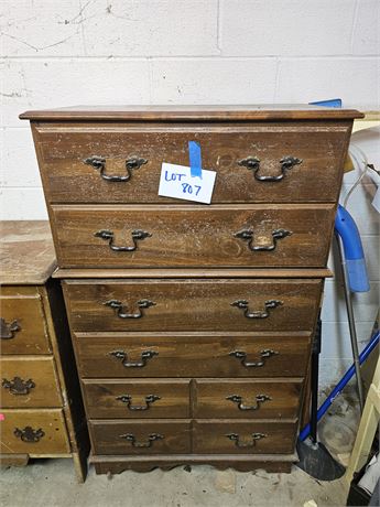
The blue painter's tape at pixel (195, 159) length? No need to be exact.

Probably 9cm.

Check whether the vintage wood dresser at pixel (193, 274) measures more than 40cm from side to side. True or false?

True

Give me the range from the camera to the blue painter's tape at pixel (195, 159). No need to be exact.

Close to 114cm.

